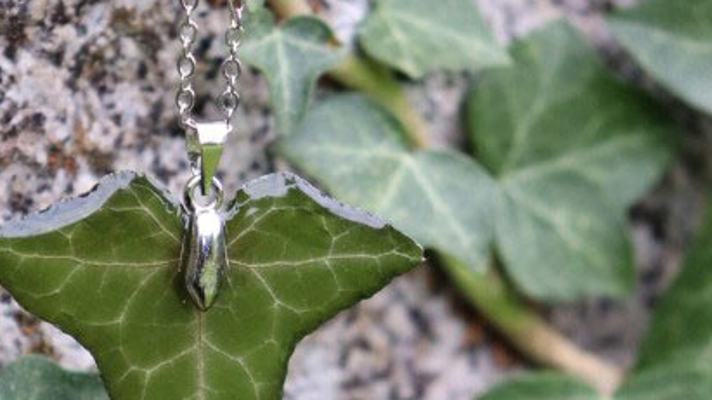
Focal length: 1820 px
The photo places the metal bail at (205,245) at a depth of 17 cm.
The range from the camera to the ivy leaf pendant is 18 cm.
